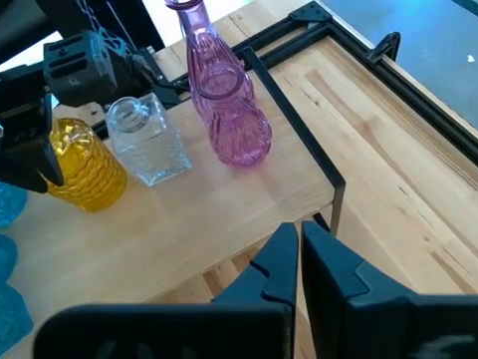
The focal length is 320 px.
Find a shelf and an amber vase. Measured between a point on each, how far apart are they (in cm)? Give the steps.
Shelf: at (239, 208), depth ≈ 31.9 cm
Amber vase: at (86, 164), depth ≈ 29.6 cm
Gap in the image plane ≈ 14.7 cm
Depth gap = 31.9 - 29.6 = 2.3 cm
Total distance = √(gap in the image plane² + depth gap²) = √(14.7² + 2.3²) = 14.9 cm
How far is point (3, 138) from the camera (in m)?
0.200
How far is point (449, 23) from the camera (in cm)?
172.5
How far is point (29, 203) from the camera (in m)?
0.356
